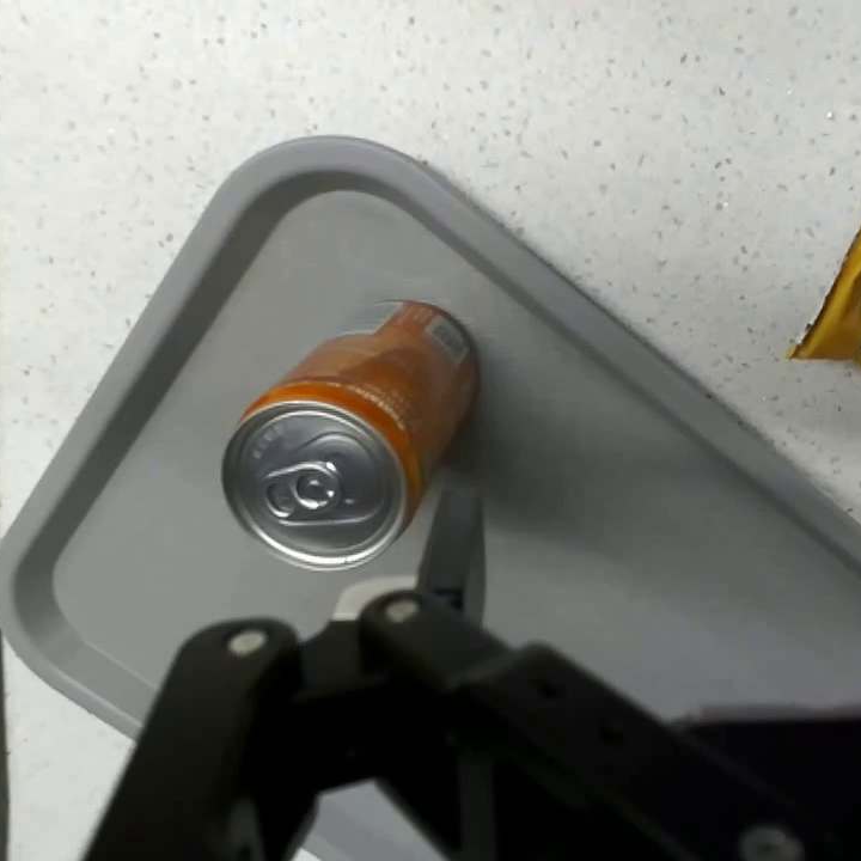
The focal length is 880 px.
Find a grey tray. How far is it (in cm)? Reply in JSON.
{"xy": [682, 566], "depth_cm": 35.0}
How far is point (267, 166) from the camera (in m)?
0.296
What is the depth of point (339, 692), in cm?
11.2
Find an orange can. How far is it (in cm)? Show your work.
Pixel: (341, 438)
Edges: (273, 387), (432, 469)
Size in pixels = √((432 − 273)² + (469 − 387)²) = 179 px
Actual size ≈ 4.9 cm
Distance from the camera = focal length × actual size / size in pixels = 880 × 4.9 / 179 = 24.1 cm
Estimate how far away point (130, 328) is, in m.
0.340
